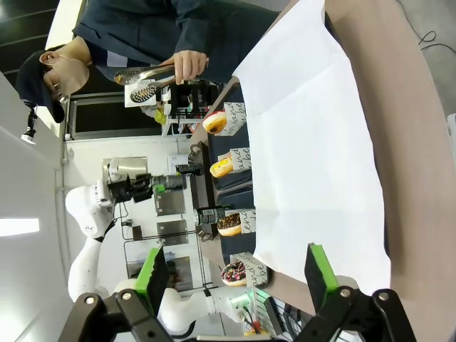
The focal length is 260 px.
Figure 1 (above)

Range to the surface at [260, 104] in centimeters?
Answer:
51.8 centimeters.
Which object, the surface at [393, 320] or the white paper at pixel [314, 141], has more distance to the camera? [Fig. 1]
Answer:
The white paper at pixel [314, 141].
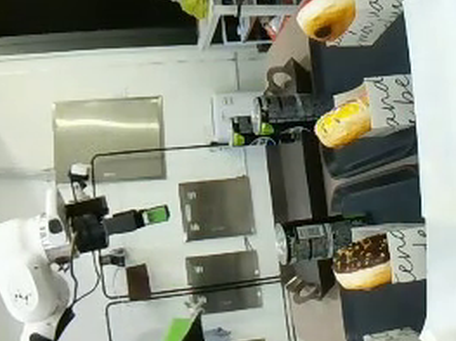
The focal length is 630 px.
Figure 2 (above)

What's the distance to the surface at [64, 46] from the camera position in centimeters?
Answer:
418.8 centimeters.
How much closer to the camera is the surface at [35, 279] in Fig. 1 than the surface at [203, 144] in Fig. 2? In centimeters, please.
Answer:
191.5 centimeters.
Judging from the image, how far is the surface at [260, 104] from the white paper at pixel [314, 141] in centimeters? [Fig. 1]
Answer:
17.4 centimeters.
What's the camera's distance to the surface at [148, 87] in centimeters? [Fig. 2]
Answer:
425.0 centimeters.
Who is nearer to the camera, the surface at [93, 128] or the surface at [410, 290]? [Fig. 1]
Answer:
The surface at [410, 290].
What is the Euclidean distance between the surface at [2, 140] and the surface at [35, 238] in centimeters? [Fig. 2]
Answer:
330.8 centimeters.
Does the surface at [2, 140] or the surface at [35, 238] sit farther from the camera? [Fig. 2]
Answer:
The surface at [2, 140].
